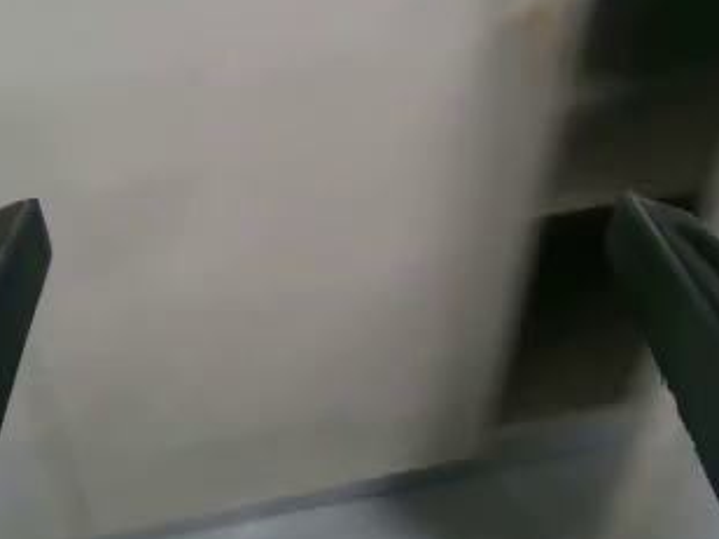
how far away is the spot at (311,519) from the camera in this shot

roughly 78.6 centimetres

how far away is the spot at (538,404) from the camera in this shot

roughly 80.9 centimetres

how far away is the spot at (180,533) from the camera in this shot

roughly 75.0 centimetres

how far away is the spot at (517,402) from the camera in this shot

roughly 79.3 centimetres

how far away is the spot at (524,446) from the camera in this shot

roughly 86.2 centimetres

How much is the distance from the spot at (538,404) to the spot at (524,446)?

roughly 7.6 centimetres

